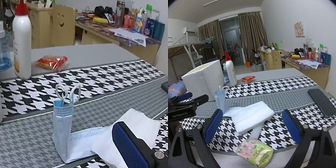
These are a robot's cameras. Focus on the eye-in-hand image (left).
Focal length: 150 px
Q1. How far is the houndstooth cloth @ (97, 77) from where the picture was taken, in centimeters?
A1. 40cm

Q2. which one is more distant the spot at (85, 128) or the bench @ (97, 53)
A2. the bench @ (97, 53)

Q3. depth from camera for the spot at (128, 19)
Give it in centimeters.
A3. 112cm

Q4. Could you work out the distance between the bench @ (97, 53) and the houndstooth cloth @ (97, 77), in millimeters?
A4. 180mm

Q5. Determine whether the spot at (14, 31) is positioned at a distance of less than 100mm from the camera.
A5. no

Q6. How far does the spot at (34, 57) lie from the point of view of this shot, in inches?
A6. 17in

